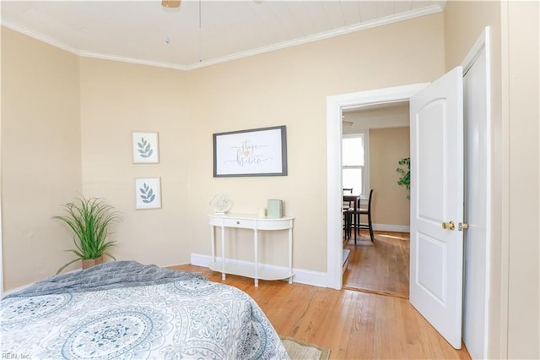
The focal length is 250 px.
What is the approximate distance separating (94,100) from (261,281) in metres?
3.03

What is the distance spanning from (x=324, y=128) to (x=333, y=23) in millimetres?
1043

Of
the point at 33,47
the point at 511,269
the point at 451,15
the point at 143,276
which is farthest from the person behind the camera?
the point at 33,47

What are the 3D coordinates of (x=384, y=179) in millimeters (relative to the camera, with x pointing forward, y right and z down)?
(5555, 2557, -9)

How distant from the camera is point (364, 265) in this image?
3412mm

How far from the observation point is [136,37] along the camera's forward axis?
2.76 metres

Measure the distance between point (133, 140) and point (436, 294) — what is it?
3.63 m

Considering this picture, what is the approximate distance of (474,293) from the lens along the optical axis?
65.0 inches

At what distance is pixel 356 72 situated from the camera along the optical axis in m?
2.58

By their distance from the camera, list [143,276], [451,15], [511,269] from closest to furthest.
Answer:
[511,269], [143,276], [451,15]

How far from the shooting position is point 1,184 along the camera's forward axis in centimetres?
238

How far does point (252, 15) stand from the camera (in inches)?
94.4

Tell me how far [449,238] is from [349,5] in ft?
7.04

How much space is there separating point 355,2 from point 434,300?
2613mm

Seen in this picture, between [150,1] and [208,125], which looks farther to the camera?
[208,125]

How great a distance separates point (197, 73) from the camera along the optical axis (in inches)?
135

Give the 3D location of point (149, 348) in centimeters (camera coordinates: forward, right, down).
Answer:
(90, -43, 61)

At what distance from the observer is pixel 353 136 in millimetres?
5801

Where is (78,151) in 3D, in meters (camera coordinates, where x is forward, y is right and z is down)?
(3.04, -2.34, -0.35)

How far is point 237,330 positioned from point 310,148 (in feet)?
6.67

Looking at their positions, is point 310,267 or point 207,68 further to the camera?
point 207,68

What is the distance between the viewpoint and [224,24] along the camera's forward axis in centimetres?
254
